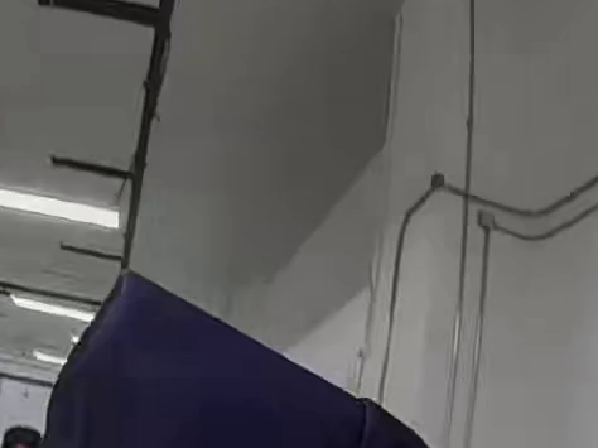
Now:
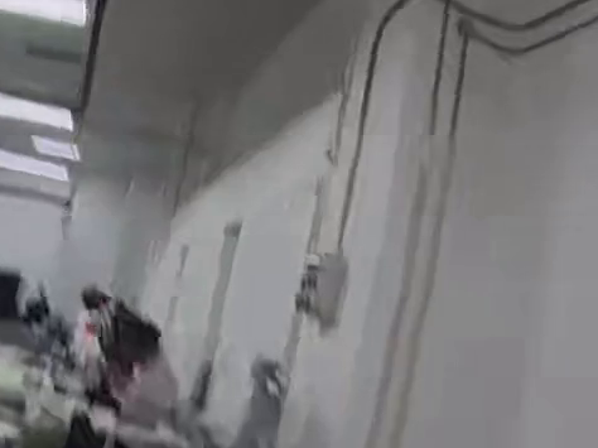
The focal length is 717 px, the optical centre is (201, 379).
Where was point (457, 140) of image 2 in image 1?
[483, 332]
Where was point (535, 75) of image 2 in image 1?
[556, 259]
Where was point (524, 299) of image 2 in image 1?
out of view
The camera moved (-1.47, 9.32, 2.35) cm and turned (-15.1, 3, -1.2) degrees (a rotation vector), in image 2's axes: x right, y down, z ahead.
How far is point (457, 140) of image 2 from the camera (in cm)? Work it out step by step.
In image 1: (483, 332)
Lens distortion: too large to triangulate
Depth by eye ≈ 355.3 cm
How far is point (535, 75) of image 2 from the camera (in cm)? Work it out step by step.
In image 1: (556, 259)
Lens distortion: too large to triangulate
Depth by eye ≈ 334.0 cm
